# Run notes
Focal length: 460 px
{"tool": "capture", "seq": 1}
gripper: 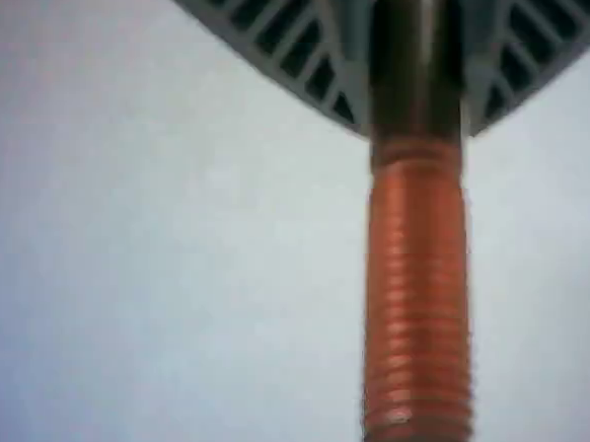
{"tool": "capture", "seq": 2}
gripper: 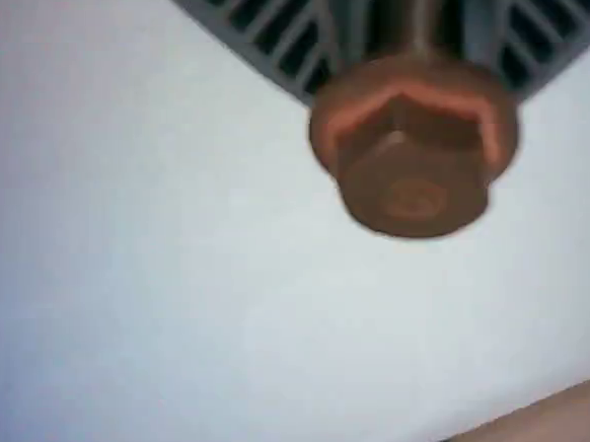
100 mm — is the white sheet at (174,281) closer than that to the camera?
No
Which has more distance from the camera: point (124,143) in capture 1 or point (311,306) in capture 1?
Point (311,306) in capture 1
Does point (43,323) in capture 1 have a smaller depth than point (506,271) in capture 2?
Yes
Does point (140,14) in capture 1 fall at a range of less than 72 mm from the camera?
No
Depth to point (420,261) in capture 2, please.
Approx. 288 mm
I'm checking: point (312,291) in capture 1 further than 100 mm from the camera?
Yes
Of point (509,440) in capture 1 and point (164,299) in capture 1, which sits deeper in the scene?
Point (509,440) in capture 1
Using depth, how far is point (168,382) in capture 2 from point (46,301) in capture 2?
Approx. 99 mm
